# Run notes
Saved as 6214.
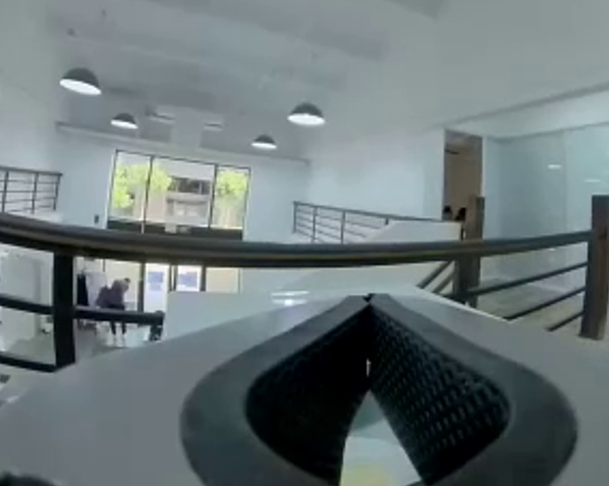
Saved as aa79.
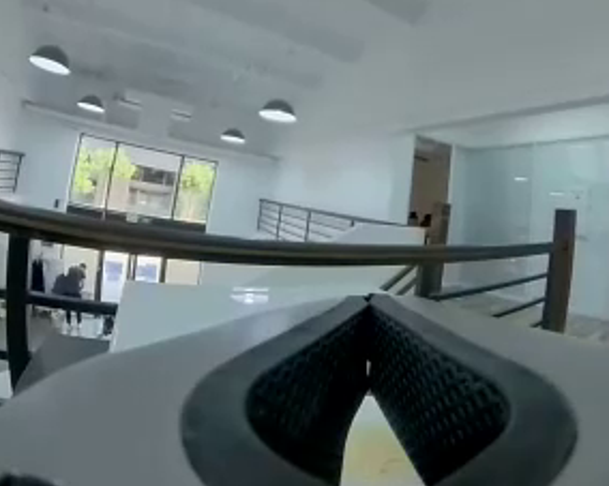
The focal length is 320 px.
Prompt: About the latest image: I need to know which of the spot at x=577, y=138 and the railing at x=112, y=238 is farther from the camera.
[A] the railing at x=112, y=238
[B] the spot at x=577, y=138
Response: B

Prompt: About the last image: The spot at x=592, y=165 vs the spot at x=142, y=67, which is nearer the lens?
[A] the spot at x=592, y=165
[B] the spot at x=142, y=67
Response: A

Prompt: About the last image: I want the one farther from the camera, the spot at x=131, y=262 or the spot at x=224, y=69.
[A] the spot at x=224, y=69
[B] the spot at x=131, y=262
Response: B

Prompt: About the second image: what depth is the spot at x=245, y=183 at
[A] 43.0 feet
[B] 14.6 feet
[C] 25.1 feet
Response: C

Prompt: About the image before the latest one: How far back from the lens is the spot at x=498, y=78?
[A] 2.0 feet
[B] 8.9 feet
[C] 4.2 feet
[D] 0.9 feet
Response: B

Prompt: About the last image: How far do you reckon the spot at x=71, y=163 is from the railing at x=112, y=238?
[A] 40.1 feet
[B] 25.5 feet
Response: B

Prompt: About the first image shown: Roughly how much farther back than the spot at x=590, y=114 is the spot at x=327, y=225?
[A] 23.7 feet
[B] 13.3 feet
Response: B

